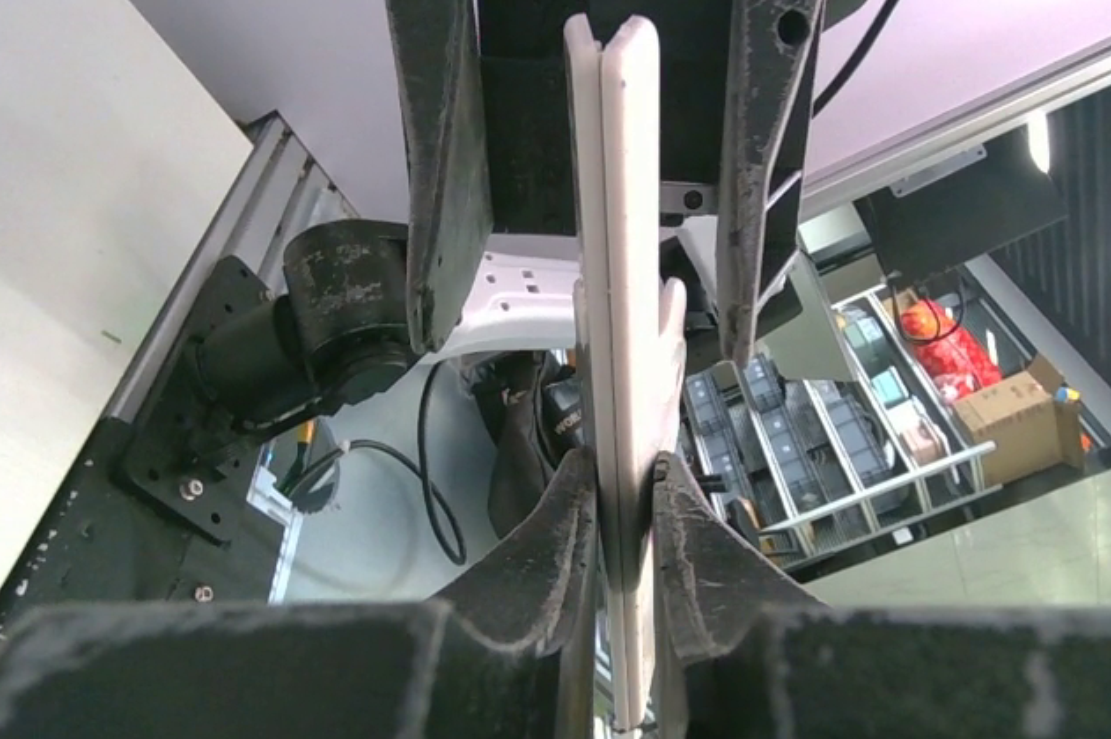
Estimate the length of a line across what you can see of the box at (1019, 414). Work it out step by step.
True size ~ 56.1 cm
Edges: (1004, 378), (1042, 469)
Apparent size = sqrt((1042 - 1004)**2 + (469 - 378)**2) = 99 px
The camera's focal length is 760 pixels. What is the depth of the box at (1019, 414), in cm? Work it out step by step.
Distance = focal length * true size / apparent size = 760 * 56.1 / 99 = 430.7 cm
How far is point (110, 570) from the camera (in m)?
0.34
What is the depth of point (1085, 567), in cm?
419.1
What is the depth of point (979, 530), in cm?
424.1
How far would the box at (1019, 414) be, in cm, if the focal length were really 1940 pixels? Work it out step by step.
Distance = focal length * true size / apparent size = 1940 * 56.1 / 99 = 1099.3 cm
